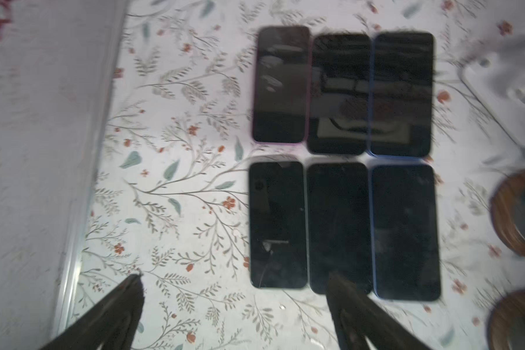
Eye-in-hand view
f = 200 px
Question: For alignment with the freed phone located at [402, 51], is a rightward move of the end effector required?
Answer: Yes

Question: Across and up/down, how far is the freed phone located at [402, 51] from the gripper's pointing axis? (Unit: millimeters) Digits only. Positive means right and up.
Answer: (210, 105)

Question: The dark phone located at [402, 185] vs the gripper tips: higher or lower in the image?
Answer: Higher

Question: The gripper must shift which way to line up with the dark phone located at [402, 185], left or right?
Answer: right

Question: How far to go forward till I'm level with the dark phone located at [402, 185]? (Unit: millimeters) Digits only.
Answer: 136

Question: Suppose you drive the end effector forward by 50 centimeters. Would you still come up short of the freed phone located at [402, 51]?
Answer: No

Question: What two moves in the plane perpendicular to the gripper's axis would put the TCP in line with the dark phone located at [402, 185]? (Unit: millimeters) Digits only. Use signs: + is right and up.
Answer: (197, -27)

